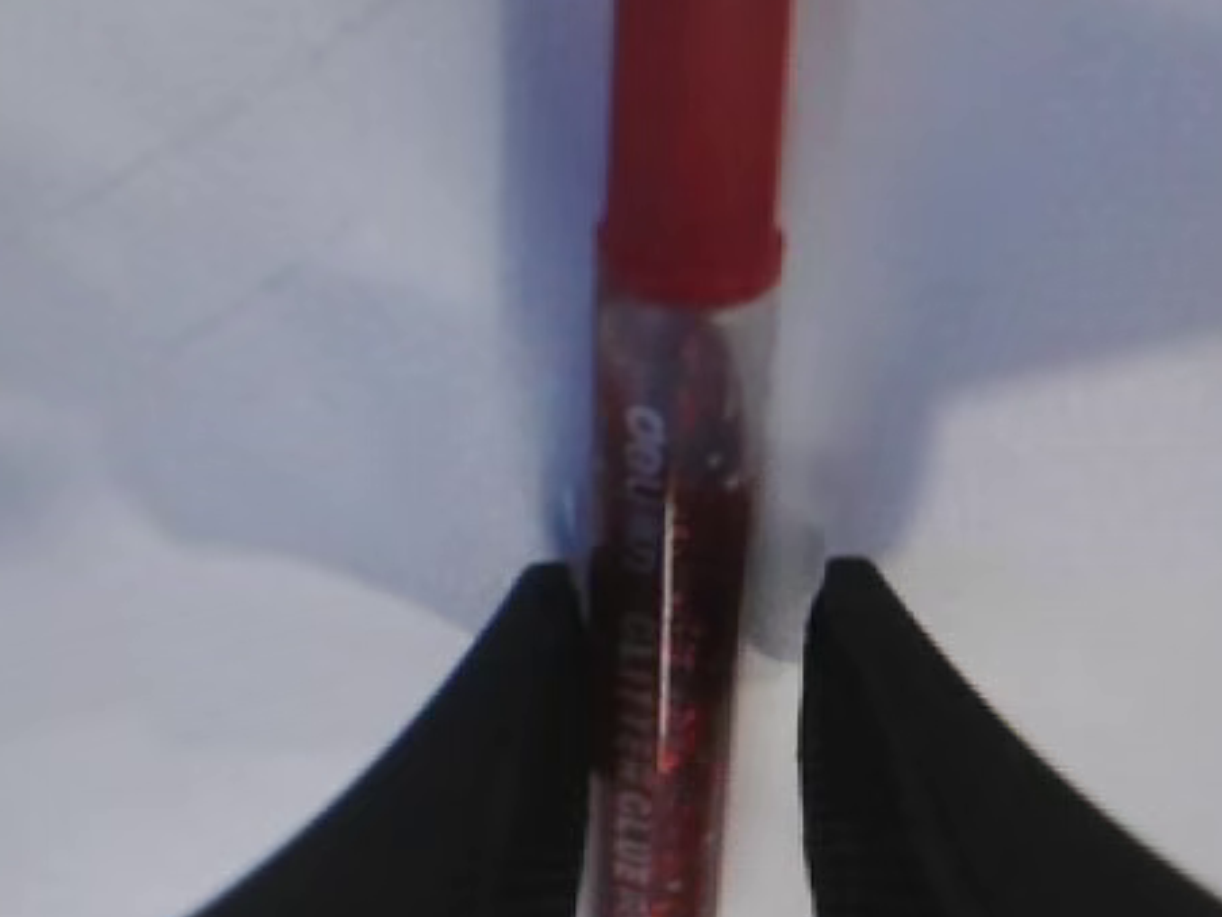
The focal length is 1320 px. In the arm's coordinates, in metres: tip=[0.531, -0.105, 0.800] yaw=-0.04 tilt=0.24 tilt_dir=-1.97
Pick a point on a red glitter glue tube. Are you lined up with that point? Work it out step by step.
Red glitter glue tube: at (682, 404)
Going straight down, the gripper lands at: (687, 601)
Gap right in the picture ≈ 0.000 m
Gap up in the picture ≈ 0.027 m
Picture right, in the arm's axes = (cos(yaw), sin(yaw)) = (cos(-0.04), sin(-0.04)) = (0.999, -0.040)
Picture up, in the arm's axes = (-sin(yaw), cos(yaw)) = (0.040, 0.999)
Move = gap right × picture right + gap up × picture up = 0.000 × (0.999, -0.040) + 0.027 × (0.040, 0.999) = (0.001, 0.027) m
Goal = tip + move = (0.531, -0.105) + (0.001, 0.027) = (0.532, -0.078) m
Length of the move = √(0.001² + 0.027²) = 0.027 m
Lined up (within 0.02 m)? 0.027 ≥ 0.02, so no
